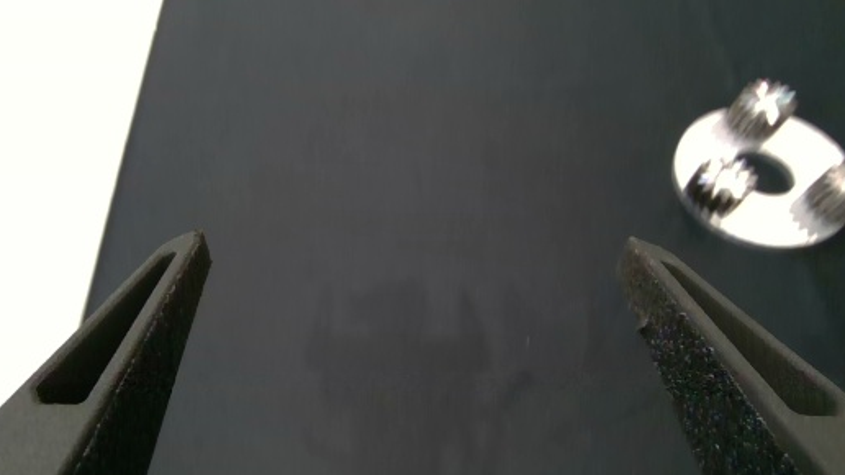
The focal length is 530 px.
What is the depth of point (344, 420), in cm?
39.0
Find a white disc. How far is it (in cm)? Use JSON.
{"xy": [763, 202], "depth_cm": 44.5}
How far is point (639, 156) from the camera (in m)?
0.479
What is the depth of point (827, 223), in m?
0.427
